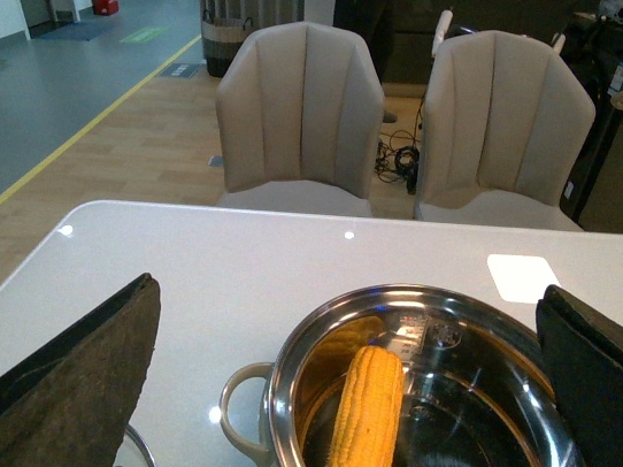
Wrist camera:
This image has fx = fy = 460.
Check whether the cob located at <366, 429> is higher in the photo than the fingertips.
no
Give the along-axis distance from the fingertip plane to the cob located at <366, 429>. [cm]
12.2 centimetres
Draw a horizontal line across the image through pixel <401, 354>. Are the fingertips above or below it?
above
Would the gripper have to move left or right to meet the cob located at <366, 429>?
right
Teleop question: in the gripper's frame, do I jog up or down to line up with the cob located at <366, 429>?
down
